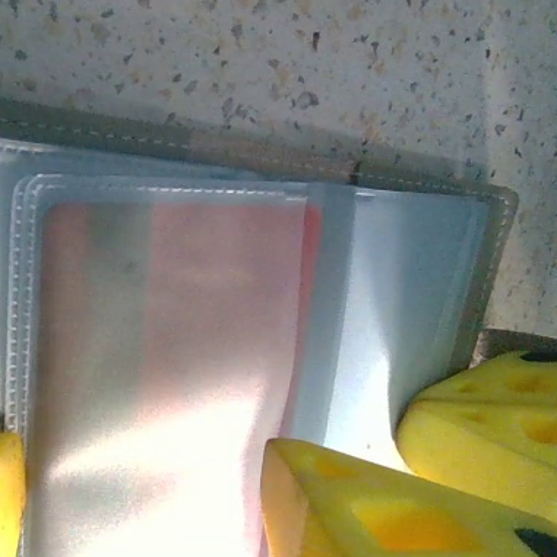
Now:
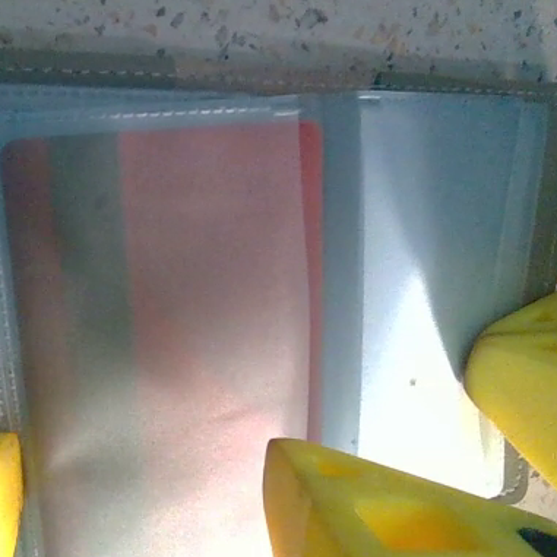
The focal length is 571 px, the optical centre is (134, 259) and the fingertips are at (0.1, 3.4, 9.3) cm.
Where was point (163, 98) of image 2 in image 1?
[183, 171]
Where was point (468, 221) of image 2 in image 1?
[420, 302]
